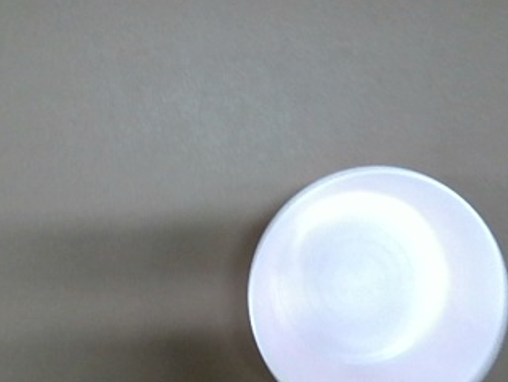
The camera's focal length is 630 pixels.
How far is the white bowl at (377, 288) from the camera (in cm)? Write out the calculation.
Physical size ≈ 12.8 cm
Edge pixels: (249, 307), (507, 285)
Size in pixels = sqrt((507 - 249)^2 + (307 - 285)^2) = 259 px
Depth = focal length * physical size / size in pixels = 630 * 12.8 / 259 = 31.1 cm
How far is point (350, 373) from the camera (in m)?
0.33
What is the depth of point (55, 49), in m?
0.33
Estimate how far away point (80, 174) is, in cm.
32.8
